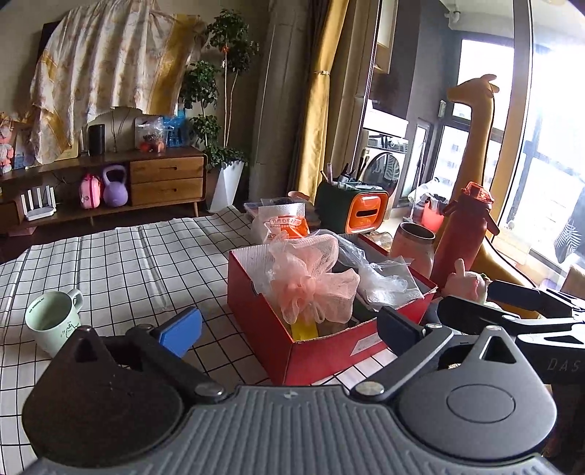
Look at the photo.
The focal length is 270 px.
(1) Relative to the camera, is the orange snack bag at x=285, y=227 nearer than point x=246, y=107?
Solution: Yes
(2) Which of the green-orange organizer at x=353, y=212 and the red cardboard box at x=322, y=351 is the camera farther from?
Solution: The green-orange organizer
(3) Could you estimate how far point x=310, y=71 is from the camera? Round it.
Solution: 154 cm
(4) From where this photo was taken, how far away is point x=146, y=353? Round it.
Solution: 7 cm
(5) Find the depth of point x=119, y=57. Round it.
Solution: 115 cm
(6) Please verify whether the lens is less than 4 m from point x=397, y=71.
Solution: Yes
